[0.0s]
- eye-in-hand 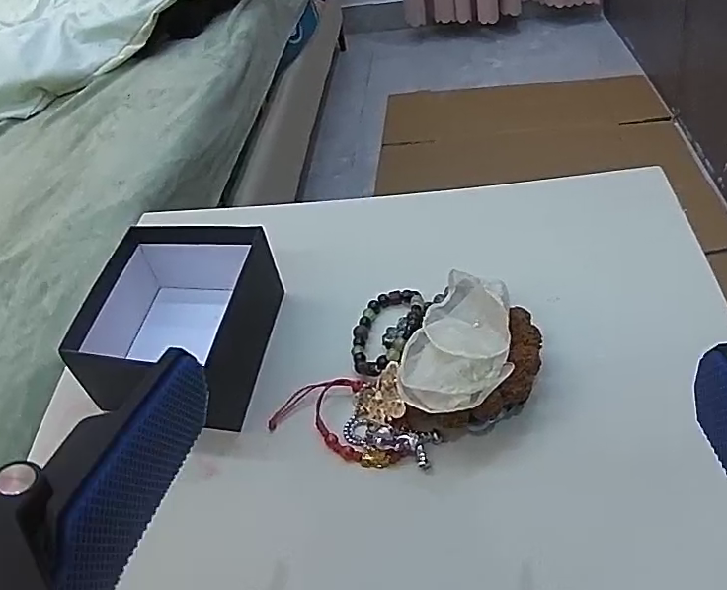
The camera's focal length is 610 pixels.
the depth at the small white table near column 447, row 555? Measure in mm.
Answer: Depth: 273 mm.
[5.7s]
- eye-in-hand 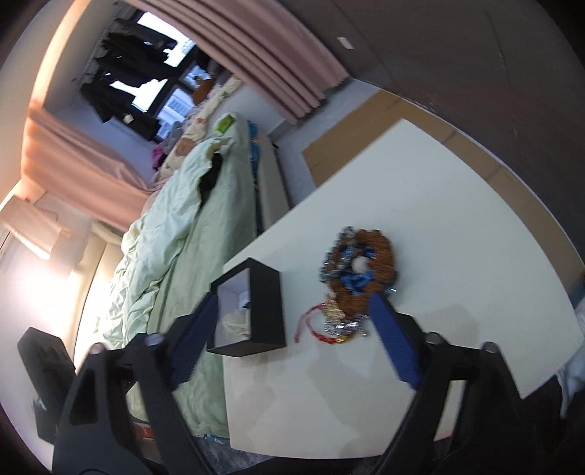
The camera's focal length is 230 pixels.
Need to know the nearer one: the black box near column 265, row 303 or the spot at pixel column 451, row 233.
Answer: The spot at pixel column 451, row 233 is the nearer one.
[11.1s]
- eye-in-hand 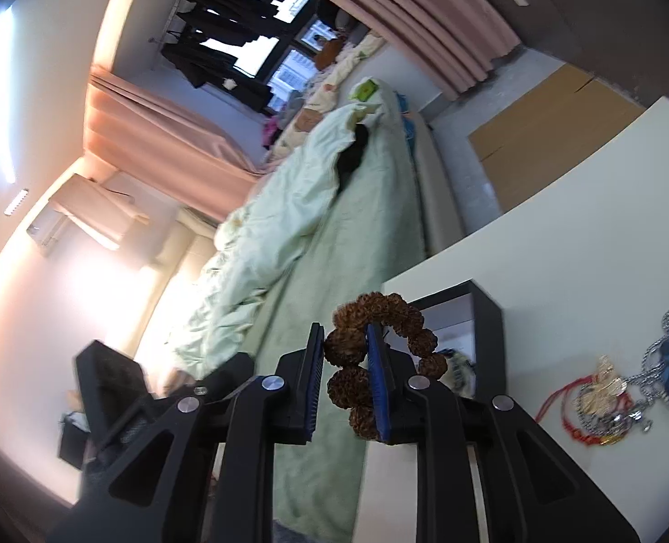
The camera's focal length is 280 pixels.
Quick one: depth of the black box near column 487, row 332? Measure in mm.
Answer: 178 mm, roughly.
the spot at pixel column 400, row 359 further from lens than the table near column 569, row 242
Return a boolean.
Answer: False
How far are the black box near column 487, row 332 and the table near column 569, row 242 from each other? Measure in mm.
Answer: 110 mm or so.
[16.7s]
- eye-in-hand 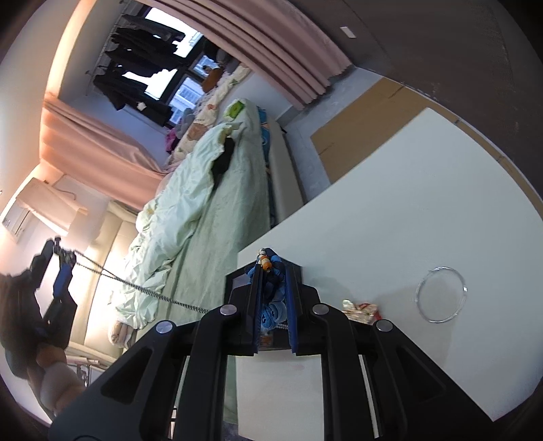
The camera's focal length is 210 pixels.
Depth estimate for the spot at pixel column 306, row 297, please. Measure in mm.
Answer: Roughly 88 mm.
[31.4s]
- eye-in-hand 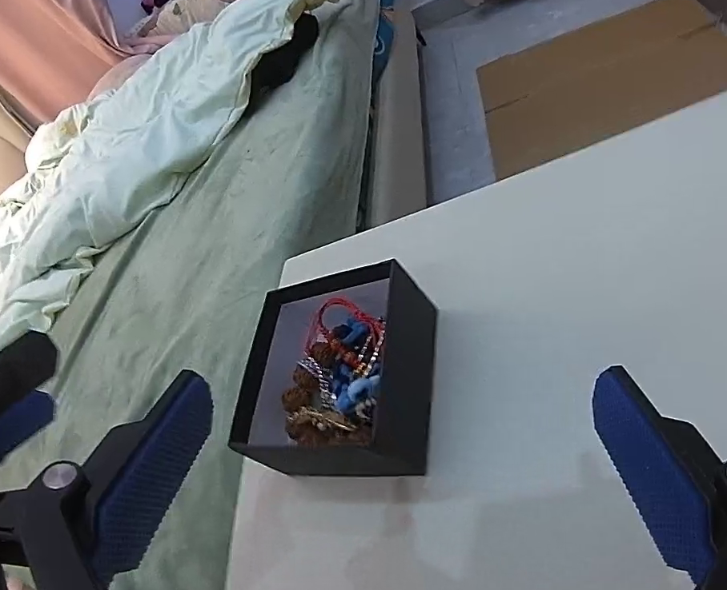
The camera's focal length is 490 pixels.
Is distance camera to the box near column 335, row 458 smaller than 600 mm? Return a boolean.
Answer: True
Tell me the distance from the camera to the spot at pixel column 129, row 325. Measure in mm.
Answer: Roughly 582 mm from the viewpoint.
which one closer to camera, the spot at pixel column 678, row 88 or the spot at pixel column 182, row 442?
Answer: The spot at pixel column 182, row 442 is in front.
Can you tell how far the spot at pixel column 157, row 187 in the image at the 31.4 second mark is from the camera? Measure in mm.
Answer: Depth: 753 mm.
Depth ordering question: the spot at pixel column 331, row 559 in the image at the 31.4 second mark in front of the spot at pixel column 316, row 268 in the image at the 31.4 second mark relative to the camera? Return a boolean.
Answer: True
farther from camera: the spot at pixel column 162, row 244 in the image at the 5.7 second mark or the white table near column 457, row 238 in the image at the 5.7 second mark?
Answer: The spot at pixel column 162, row 244 in the image at the 5.7 second mark is the farther one.
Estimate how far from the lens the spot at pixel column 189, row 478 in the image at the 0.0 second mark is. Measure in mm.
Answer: Depth: 328 mm.
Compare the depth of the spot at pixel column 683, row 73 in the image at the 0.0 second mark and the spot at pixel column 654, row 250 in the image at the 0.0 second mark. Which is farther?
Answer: Looks like the spot at pixel column 683, row 73 in the image at the 0.0 second mark.
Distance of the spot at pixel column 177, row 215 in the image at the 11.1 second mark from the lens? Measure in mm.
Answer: Around 2280 mm.
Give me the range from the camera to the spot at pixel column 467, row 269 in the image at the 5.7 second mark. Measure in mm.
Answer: 156 mm from the camera.
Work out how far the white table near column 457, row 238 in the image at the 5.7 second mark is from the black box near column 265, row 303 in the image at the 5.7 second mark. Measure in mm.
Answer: The distance is about 233 mm.
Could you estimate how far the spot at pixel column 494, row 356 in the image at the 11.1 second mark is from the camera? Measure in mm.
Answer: 175 mm.
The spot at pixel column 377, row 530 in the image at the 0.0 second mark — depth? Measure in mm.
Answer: It's roughly 290 mm from the lens.
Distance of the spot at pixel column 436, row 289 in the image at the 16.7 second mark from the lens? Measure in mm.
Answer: Somewhere near 139 mm.
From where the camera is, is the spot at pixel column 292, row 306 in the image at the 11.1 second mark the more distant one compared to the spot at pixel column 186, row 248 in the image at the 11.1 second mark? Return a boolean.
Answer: False
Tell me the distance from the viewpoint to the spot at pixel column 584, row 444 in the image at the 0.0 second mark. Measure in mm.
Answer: The spot at pixel column 584, row 444 in the image at the 0.0 second mark sits about 296 mm away.
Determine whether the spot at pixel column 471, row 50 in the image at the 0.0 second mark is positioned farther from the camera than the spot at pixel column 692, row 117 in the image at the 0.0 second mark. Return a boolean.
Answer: True
